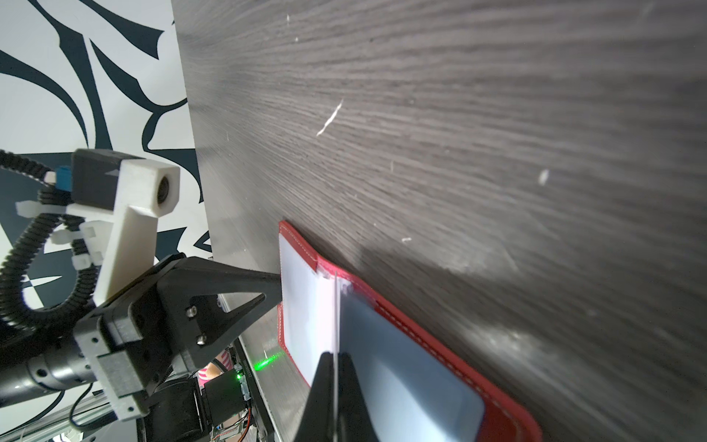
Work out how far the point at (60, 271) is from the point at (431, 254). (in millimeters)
701
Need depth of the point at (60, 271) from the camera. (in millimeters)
475
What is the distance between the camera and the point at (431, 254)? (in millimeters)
80
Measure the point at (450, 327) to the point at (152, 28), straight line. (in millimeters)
637
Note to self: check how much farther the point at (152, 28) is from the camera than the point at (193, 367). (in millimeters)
279
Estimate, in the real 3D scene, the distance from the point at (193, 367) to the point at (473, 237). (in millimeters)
190
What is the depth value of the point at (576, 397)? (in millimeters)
56
